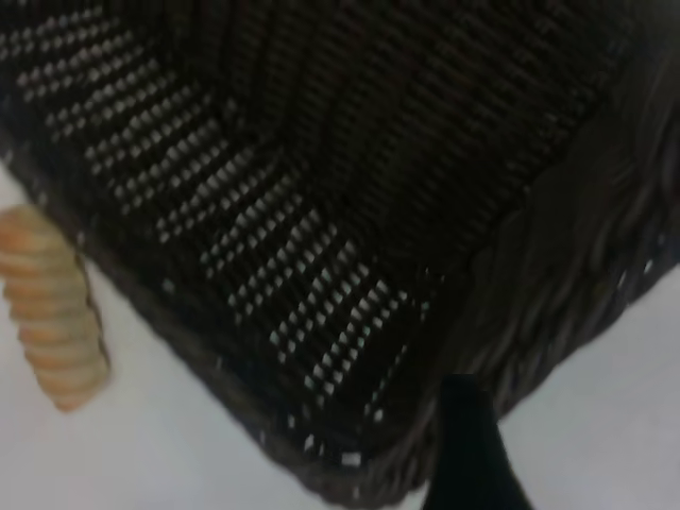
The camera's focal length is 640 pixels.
Along the camera's viewing axis, the bread at (48, 308) is 44.1 cm out.
The spot at pixel (546, 71) lies at roughly 22.4 cm from the camera.
Measured from the camera, the spot at pixel (511, 164) is 24.2 cm away.
Of the spot at pixel (266, 266) and the spot at pixel (158, 66), nearest the camera position is the spot at pixel (266, 266).
The distance between the lens and the spot at pixel (677, 417) is 24.3 cm.
